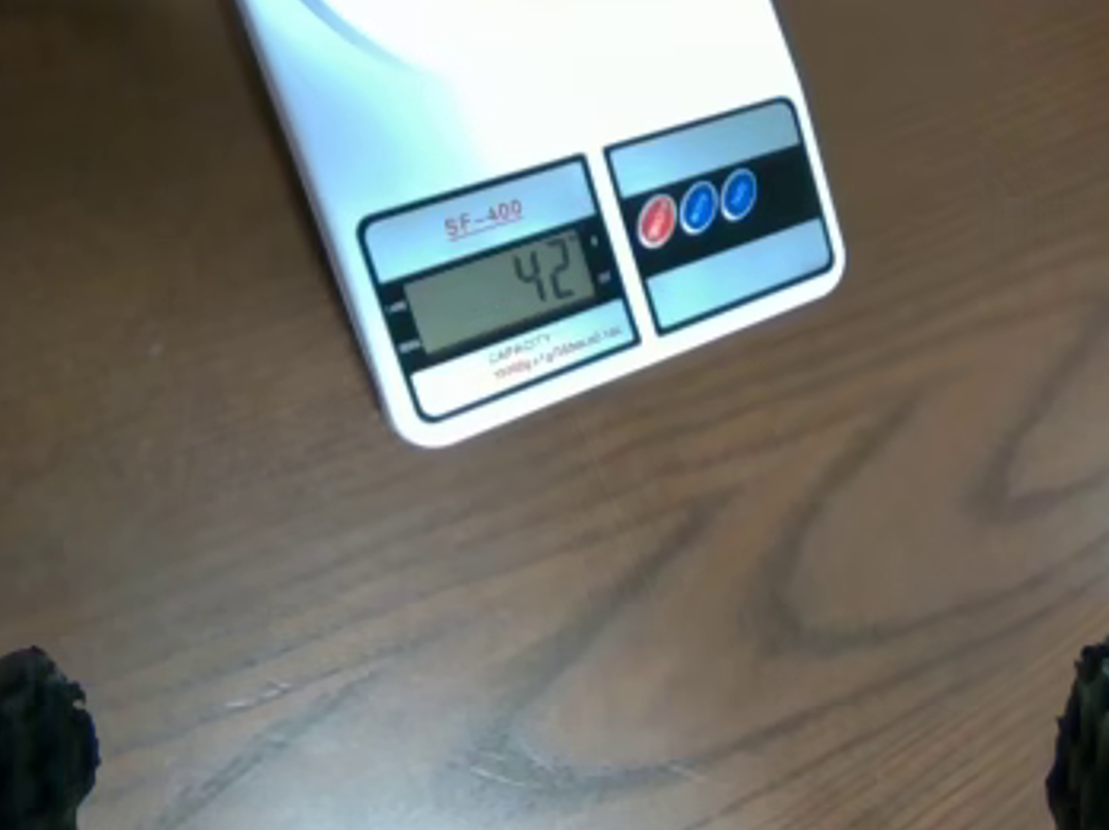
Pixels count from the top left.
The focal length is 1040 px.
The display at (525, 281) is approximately 0.020 m in width.
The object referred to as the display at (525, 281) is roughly 0.050 m long.
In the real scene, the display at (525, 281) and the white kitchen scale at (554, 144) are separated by 0.038 m, point to point.
